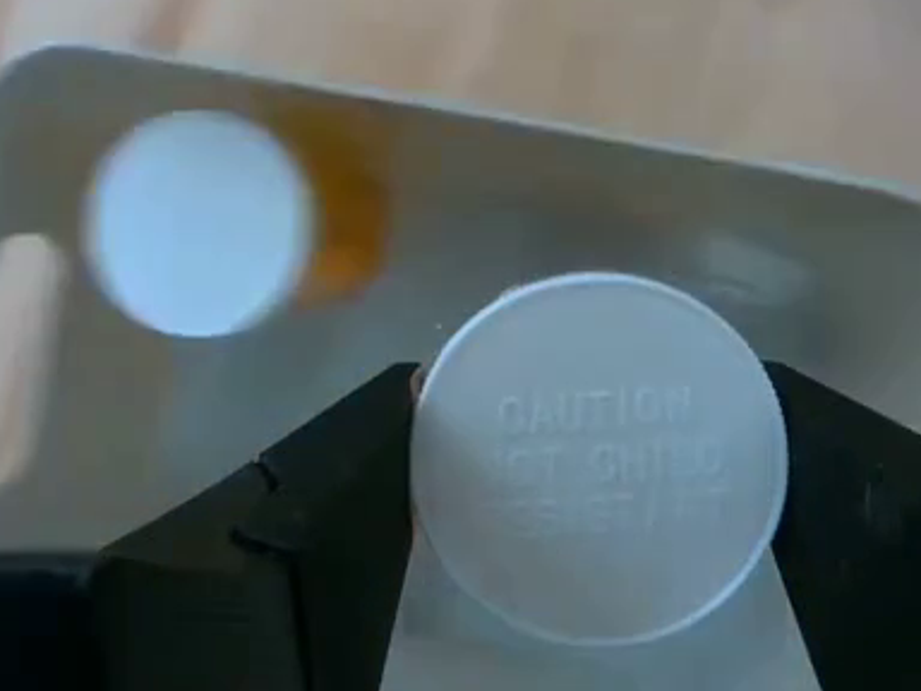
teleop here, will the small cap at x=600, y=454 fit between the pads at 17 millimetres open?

No

